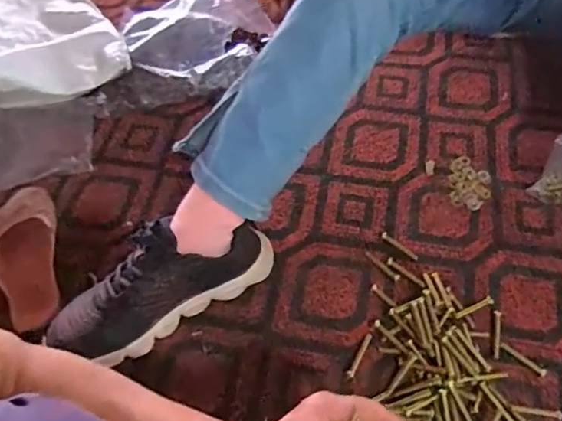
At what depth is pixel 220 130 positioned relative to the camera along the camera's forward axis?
0.557 metres

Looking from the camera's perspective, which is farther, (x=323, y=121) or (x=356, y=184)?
(x=356, y=184)

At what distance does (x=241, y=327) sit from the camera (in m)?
0.613

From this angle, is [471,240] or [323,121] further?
[471,240]

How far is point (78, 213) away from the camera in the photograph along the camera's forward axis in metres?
0.744

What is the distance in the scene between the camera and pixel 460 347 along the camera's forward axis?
1.788 ft

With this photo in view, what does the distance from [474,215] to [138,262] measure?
0.412 m

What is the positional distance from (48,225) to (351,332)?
412 millimetres

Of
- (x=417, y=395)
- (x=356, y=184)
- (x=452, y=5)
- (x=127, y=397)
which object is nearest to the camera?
(x=127, y=397)

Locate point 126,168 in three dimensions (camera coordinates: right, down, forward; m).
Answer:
(-0.220, -0.062, 0.756)

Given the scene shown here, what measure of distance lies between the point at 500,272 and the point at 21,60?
690 millimetres

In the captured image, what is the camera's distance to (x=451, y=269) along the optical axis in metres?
0.602

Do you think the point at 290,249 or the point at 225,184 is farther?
the point at 290,249

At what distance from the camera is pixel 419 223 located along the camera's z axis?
64.1 cm

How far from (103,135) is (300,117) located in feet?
1.257

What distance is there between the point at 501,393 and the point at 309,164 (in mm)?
375

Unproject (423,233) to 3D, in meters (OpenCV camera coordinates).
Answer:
(0.184, 0.029, 0.635)

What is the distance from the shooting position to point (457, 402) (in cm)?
51.4

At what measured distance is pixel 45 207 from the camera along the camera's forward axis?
71.1 cm

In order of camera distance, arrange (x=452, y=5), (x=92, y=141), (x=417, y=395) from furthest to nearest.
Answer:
(x=92, y=141)
(x=452, y=5)
(x=417, y=395)

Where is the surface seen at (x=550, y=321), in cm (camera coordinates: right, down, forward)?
(31.1, 12.8, 55.5)

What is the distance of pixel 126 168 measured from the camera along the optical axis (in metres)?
0.756

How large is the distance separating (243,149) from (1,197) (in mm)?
410
